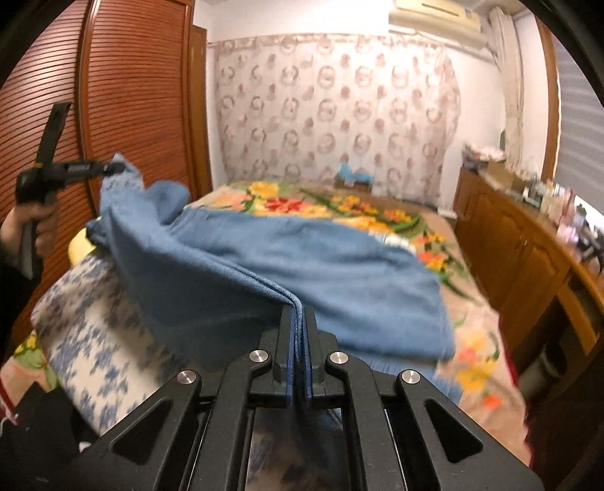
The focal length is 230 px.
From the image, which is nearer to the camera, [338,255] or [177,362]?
[177,362]

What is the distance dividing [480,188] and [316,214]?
135.1cm

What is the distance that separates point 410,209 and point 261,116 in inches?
60.83

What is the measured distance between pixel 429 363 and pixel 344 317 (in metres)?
0.111

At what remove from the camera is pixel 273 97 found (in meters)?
1.759

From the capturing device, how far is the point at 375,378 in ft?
0.222

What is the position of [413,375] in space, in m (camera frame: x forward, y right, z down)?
(0.063, 0.040, 0.042)

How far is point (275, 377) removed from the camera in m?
0.070

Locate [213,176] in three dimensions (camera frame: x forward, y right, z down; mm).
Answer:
(2305, -897, -797)

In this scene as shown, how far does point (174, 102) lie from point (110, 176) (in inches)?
43.96

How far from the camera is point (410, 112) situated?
1528 mm

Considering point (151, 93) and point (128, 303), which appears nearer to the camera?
point (128, 303)

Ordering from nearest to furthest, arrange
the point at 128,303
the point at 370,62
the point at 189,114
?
the point at 128,303 < the point at 189,114 < the point at 370,62

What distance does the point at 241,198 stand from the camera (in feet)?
4.221

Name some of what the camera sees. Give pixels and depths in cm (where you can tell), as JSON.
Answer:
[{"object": "jeans", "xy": [302, 257], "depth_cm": 32.8}, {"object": "leg", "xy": [264, 280]}, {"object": "blue-and-white floral quilt", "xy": [94, 340]}]

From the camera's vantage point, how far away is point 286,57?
4.992ft

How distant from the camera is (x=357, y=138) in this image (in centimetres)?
181.3

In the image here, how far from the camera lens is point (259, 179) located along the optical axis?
7.319 feet
